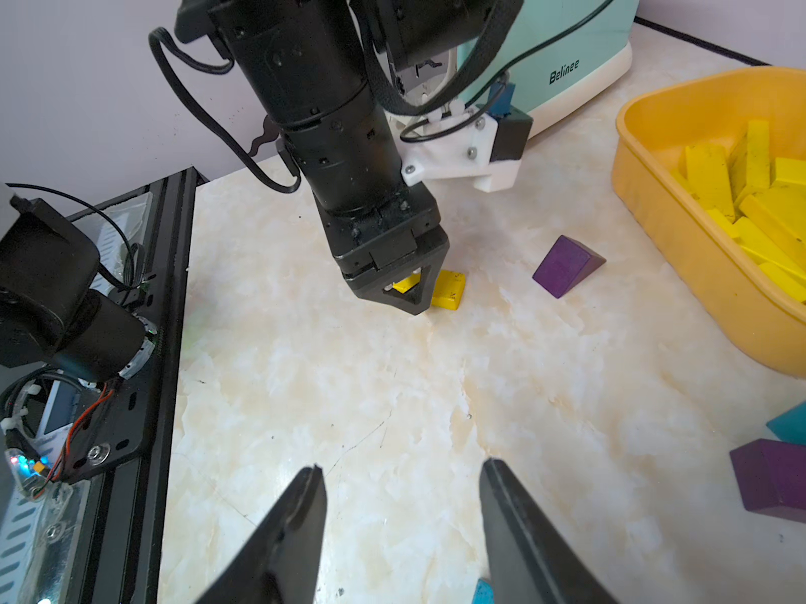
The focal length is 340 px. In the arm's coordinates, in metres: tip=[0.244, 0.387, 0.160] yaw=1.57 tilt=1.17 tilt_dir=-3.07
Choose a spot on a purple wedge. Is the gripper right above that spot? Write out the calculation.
Purple wedge: pixel (567, 265)
Going straight down, the gripper lands at: (444, 544)
Error right in the image ≈ 0.114 m
Error up in the image ≈ 0.171 m
Image right, in the arm's axes = (cos(yaw), sin(yaw)) = (cos(1.57), sin(1.57)) = (0.001, 1.000)
Image up, in the arm's axes = (-sin(yaw), cos(yaw)) = (-1.000, 0.001)
Move = error right · image right + error up · image up = 0.114 · (0.001, 1.000) + 0.171 · (-1.000, 0.001) = (-0.171, 0.114) m
Goal = tip + move = (0.244, 0.387) + (-0.171, 0.114) = (0.073, 0.501) m
Distance to move = √((-0.171)² + 0.114²) = 0.206 m
Lined up (within 0.02 m)? 0.206 ≥ 0.02, so no
